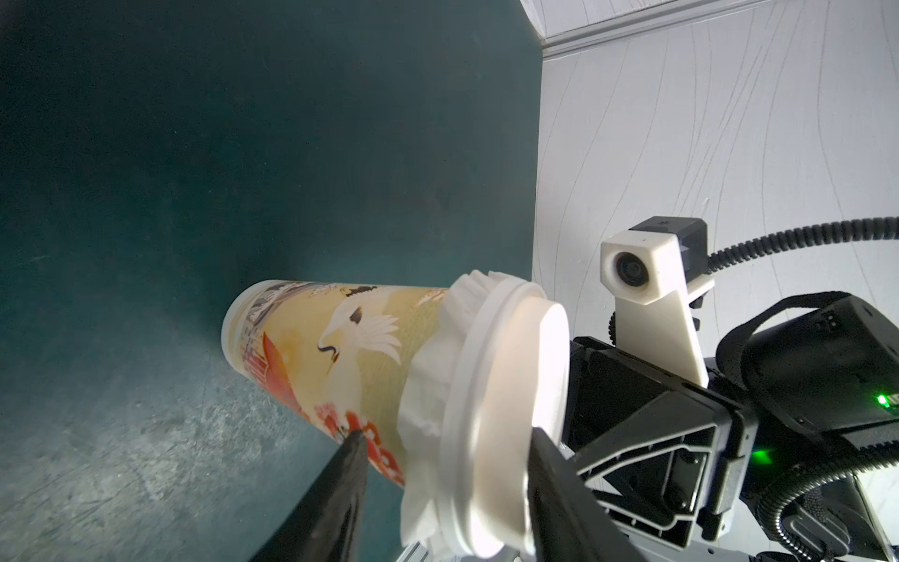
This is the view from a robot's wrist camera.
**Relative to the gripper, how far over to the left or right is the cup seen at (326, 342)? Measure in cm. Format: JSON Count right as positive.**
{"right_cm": -4.7}

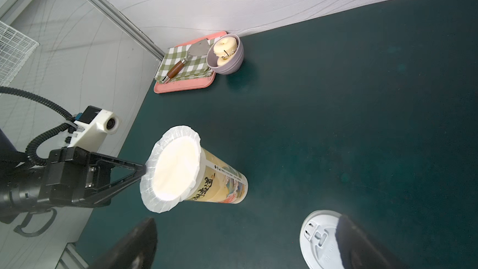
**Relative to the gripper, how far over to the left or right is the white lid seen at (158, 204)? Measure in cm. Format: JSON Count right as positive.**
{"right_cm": -11.0}

